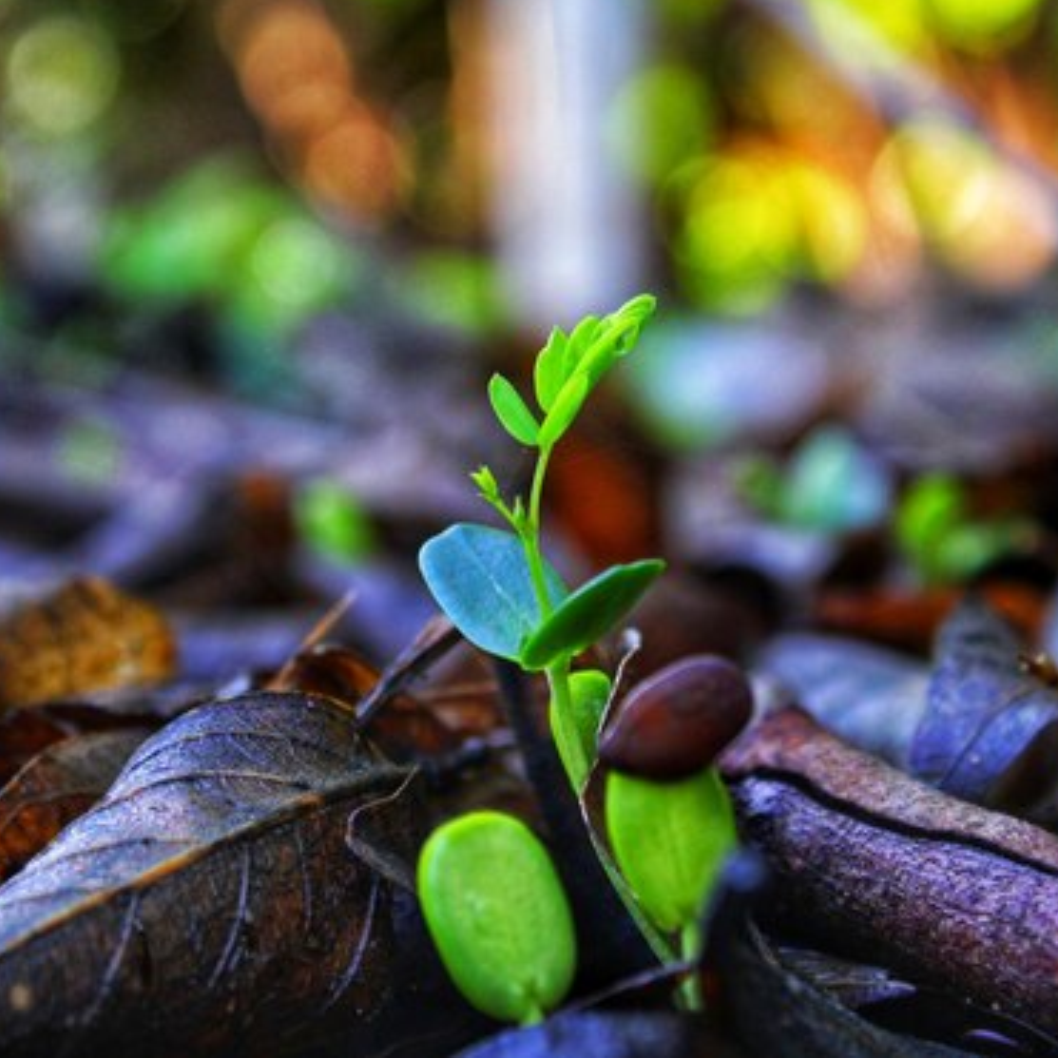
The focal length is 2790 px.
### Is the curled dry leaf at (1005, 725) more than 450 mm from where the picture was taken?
no

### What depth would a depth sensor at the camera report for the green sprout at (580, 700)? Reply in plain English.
That's 228 mm.

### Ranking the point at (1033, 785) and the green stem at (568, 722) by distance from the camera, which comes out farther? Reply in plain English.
The more distant is the point at (1033, 785).

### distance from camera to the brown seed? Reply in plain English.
Its depth is about 206 mm.

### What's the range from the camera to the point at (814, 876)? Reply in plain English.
I'd estimate 223 mm.

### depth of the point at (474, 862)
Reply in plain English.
Estimated at 208 mm.

